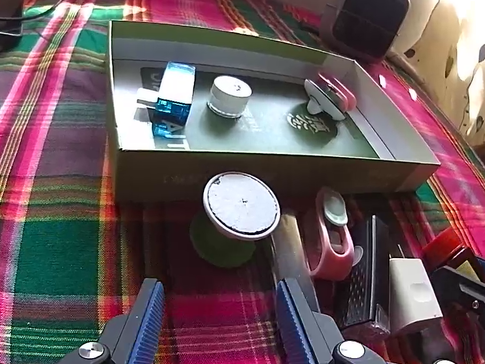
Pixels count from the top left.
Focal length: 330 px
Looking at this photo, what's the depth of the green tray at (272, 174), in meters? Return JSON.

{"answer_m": 0.167}

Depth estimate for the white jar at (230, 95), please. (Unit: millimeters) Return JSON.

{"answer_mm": 210}

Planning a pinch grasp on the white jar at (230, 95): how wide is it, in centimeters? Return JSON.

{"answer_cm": 2.7}

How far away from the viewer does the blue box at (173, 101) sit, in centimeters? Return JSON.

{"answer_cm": 19.4}

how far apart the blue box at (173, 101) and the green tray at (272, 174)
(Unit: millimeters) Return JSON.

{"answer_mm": 77}

